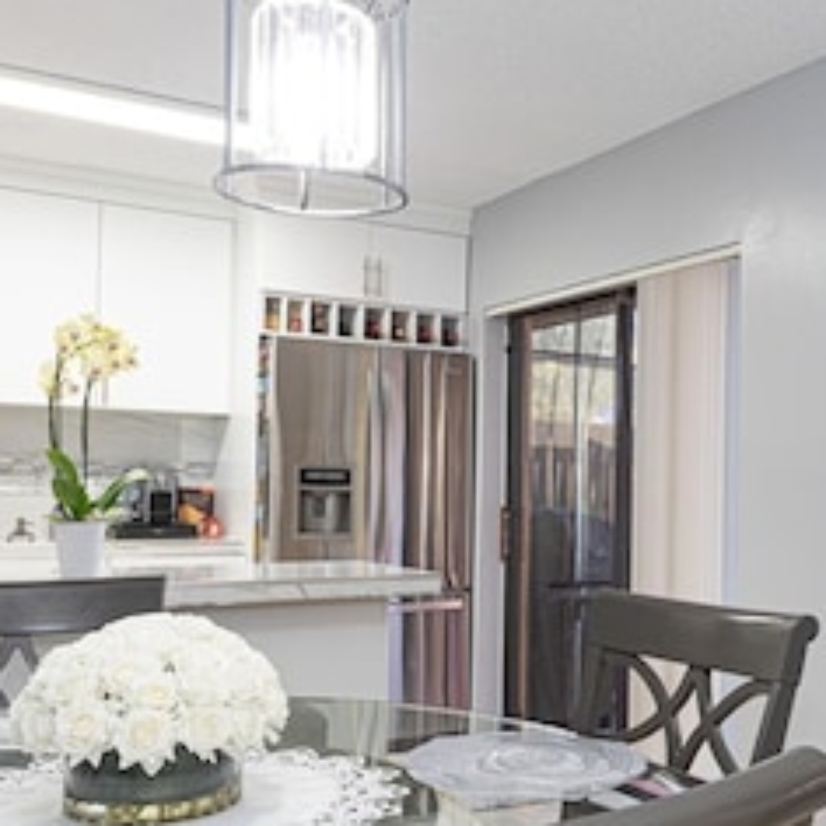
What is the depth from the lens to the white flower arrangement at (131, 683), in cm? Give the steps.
Edges: (10, 709), (283, 682)
Real size across the view ≈ 29.3 cm
Size in the image = √((283 − 10)² + (709 − 682)²) = 274 px
Focal length ≈ 1080 px
Depth = focal length × real size / size in the image = 1080 × 29.3 / 274 = 115.5 cm
